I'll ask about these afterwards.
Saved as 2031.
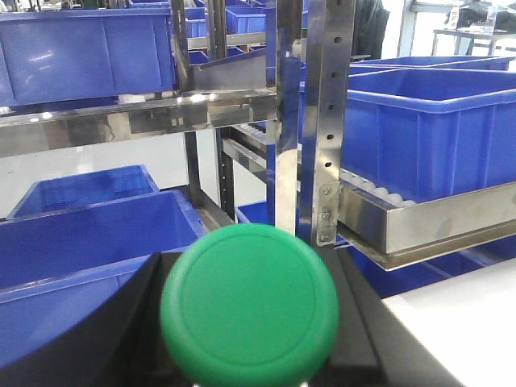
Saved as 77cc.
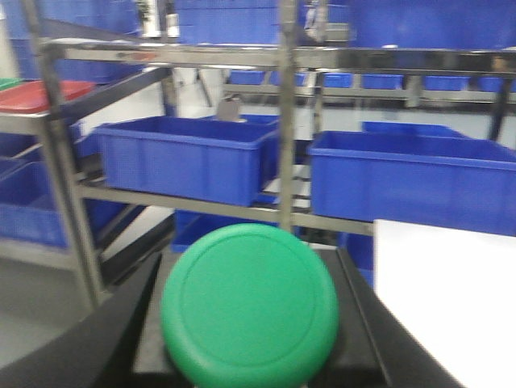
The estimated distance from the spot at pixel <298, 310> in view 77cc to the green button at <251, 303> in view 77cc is 0.9 cm.
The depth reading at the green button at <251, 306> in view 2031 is 8.1 cm.
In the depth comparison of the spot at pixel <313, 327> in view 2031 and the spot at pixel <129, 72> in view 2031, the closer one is the spot at pixel <313, 327> in view 2031.
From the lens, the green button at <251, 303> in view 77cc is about 8.0 cm away.
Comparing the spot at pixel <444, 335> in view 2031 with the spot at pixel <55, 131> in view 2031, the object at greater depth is the spot at pixel <444, 335> in view 2031.
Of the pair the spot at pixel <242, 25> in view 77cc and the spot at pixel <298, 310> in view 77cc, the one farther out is the spot at pixel <242, 25> in view 77cc.
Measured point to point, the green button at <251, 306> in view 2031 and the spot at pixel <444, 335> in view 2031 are 62.0 cm apart.
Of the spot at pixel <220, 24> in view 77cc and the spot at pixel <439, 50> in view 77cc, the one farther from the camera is the spot at pixel <220, 24> in view 77cc.
